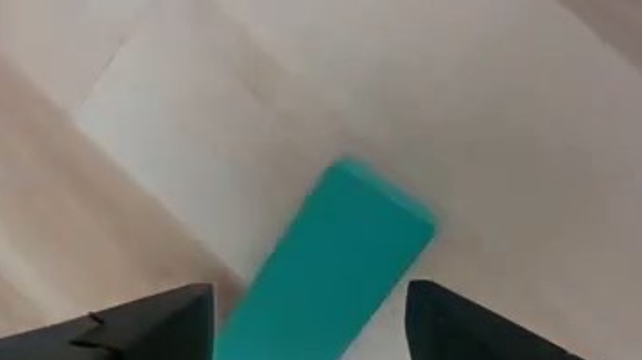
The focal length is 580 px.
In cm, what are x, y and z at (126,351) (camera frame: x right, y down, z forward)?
(-2.3, 2.0, 6.5)

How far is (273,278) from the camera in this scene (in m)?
0.124

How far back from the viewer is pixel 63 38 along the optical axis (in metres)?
0.134

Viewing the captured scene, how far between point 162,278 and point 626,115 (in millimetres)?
106

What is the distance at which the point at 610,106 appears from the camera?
0.118 metres

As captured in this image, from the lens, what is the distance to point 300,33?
0.125 meters

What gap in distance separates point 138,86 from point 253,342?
2.54 inches

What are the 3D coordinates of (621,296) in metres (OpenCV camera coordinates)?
(0.060, 0.024, 0.123)

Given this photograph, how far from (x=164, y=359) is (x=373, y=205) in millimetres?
57

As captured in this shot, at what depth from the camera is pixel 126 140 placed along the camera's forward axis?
13.5 centimetres

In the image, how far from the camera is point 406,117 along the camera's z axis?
0.125 meters

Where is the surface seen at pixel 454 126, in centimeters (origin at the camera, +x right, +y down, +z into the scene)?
(2.7, -1.1, 12.3)

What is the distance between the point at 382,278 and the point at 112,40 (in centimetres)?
8.2

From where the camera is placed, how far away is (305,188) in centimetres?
13.0

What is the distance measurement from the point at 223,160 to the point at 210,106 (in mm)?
13

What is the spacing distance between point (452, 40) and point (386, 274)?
0.160 ft

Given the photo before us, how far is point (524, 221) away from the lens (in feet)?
0.407

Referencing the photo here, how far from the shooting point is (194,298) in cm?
9.3
